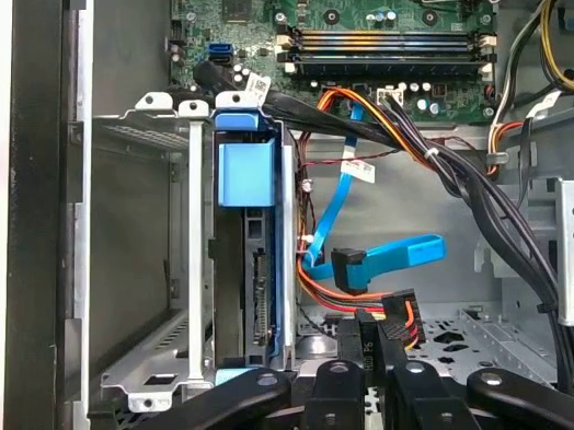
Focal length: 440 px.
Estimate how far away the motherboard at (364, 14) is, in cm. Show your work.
True size ≈ 24.3 cm
Edge pixels: (172, 14), (493, 14)
Size in the image = 493 − 172 = 321 px
Distance = focal length × true size / size in the image = 440 × 24.3 / 321 = 33.3 cm
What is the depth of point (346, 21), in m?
0.328
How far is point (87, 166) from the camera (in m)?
0.168
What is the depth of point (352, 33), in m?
0.320
